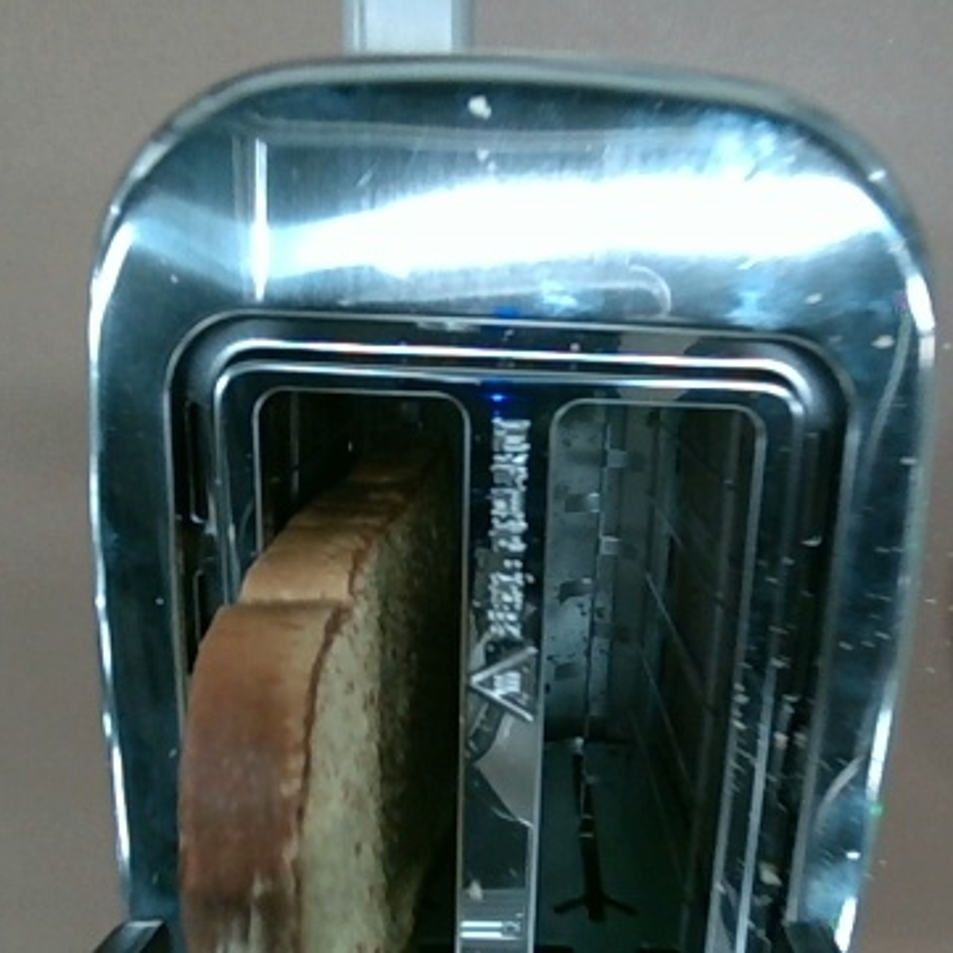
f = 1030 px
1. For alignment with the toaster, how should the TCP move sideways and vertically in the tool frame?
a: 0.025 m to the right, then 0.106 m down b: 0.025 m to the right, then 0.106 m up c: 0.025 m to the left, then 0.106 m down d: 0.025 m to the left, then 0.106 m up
b
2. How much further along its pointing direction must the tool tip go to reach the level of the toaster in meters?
0.014 m
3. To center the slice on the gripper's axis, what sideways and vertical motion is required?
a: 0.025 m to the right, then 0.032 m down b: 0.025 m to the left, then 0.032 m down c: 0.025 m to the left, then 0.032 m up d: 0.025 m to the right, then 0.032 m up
c
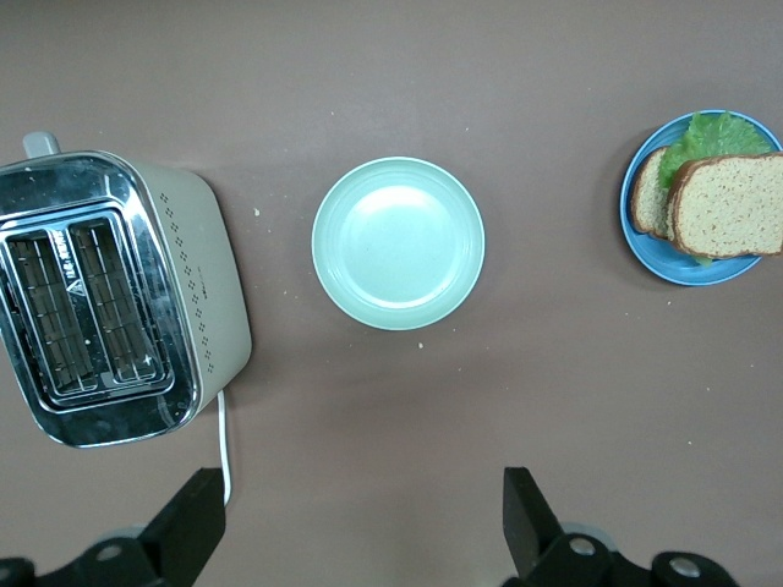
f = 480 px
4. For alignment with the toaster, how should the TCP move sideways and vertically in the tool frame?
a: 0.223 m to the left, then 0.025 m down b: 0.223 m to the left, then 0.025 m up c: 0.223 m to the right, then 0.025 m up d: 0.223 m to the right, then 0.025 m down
b
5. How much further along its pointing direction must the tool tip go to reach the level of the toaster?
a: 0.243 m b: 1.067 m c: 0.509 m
a
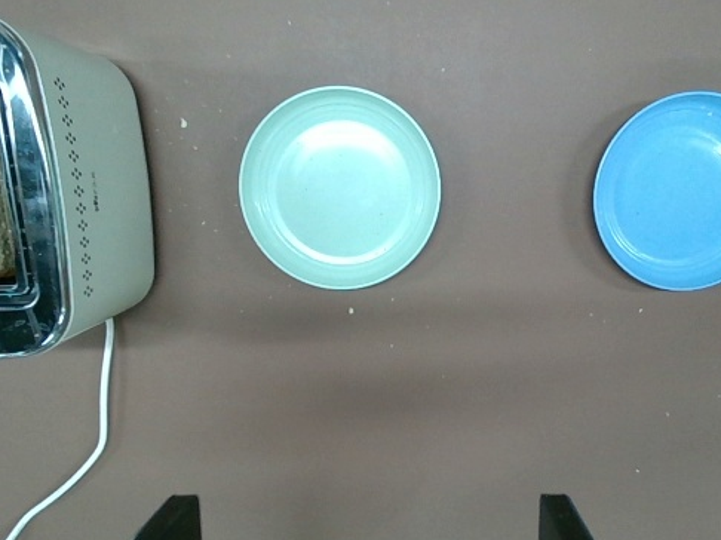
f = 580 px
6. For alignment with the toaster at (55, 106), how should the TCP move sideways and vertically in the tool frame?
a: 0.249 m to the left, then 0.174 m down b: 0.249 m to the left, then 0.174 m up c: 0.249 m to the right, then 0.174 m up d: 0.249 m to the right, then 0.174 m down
b
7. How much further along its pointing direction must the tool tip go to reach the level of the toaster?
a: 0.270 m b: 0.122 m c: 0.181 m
a
